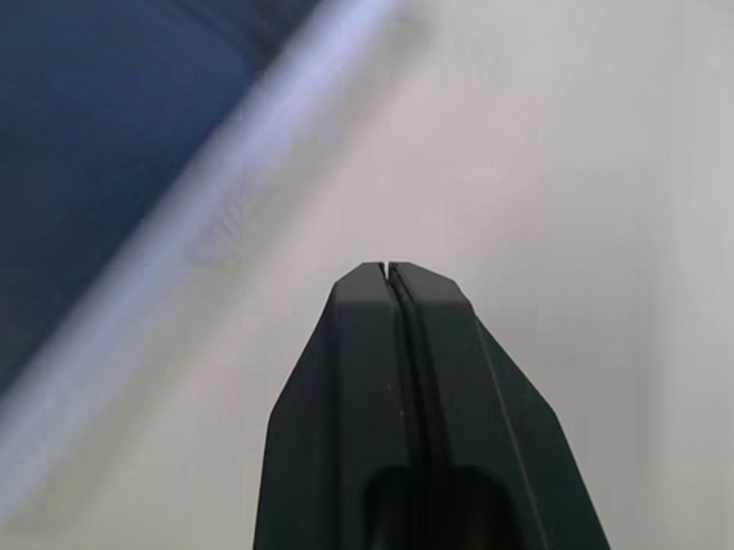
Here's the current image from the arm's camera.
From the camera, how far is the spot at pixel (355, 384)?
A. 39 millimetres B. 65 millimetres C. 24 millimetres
B.
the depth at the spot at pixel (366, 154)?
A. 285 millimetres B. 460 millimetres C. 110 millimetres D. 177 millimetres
D.
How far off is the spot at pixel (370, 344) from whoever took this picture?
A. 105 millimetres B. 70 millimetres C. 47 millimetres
B.
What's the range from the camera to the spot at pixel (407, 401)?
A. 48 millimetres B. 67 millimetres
B.
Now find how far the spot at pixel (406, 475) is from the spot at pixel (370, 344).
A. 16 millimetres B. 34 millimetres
A.
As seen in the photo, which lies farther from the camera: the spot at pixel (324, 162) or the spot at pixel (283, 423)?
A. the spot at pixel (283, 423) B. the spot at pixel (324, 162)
B.
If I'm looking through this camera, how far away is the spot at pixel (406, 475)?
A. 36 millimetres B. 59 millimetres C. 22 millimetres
B.
